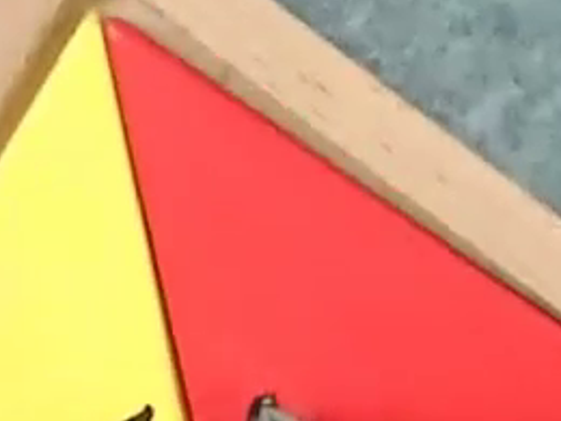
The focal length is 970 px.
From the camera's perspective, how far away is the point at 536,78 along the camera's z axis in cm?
13.2

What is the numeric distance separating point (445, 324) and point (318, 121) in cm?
3.2

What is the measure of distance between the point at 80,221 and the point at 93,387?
24mm

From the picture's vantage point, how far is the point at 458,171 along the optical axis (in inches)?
4.96

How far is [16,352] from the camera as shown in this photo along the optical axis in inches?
5.17

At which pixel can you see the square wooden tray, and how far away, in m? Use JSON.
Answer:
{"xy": [423, 160], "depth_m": 0.126}

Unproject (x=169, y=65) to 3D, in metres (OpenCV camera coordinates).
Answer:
(-0.014, -0.018, 0.122)

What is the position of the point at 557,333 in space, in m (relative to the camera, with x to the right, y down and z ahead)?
(0.036, 0.016, 0.130)

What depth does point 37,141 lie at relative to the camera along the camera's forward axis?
12.5 centimetres

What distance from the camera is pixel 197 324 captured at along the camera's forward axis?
0.425 ft

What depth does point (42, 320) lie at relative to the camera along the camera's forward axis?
0.427 feet

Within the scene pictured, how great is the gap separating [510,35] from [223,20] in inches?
1.48

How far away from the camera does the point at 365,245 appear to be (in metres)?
0.127

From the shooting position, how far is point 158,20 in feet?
0.404
